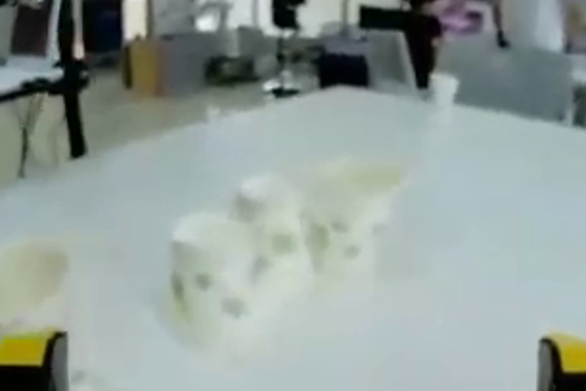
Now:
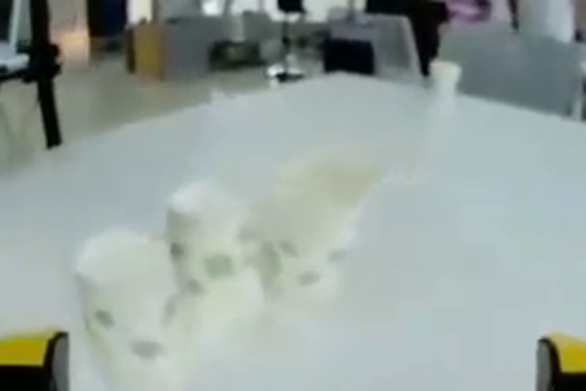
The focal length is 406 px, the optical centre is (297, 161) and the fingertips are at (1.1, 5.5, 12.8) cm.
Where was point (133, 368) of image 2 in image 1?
[216, 328]
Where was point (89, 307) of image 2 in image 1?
[186, 272]
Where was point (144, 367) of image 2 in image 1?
[228, 325]
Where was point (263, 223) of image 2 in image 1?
[314, 209]
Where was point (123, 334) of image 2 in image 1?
[215, 294]
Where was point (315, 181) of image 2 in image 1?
[352, 176]
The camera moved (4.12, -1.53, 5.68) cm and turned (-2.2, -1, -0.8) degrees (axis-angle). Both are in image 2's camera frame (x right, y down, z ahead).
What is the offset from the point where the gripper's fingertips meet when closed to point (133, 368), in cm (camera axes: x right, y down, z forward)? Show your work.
Same point in image 1: (216, 328)
Lens distortion: too large to triangulate
Estimated depth ≈ 19.1 cm
Right of the camera ≈ -9.1 cm
Down from the camera ≈ 11.5 cm
Offset = (right, down, depth) − fingertips = (-9.1, 11.5, 19.1) − (1.1, 5.5, 12.8) = (-10.2, 6.0, 6.3) cm
If I closed now, would that point be between the fingertips? no
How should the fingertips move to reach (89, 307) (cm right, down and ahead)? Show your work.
Same point in image 1: (186, 272)
Lens distortion: too large to triangulate
Estimated depth ≈ 18.2 cm
Right of the camera ≈ -10.9 cm
Down from the camera ≈ 7.6 cm
Offset = (right, down, depth) − fingertips = (-10.9, 7.6, 18.2) − (1.1, 5.5, 12.8) = (-12.0, 2.1, 5.4) cm
If I closed now, would that point be between the fingertips? no
